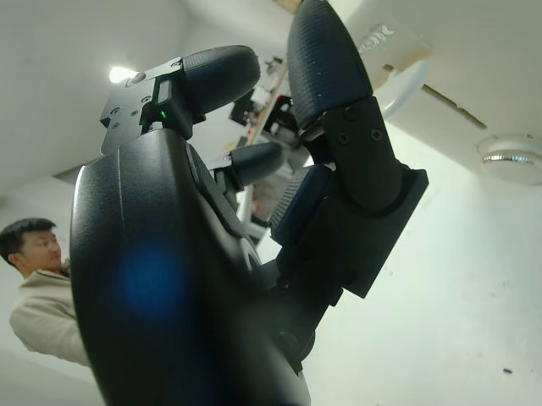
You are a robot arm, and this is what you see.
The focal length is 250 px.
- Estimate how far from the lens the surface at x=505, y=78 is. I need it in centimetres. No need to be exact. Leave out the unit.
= 11
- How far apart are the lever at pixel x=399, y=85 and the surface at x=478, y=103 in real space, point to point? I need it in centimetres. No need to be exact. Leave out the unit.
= 5
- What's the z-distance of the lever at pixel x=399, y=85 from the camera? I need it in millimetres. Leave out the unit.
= 121
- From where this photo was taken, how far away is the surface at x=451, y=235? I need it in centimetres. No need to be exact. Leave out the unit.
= 22
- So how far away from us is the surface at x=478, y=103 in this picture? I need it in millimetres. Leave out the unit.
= 128
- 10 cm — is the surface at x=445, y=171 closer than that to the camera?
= no
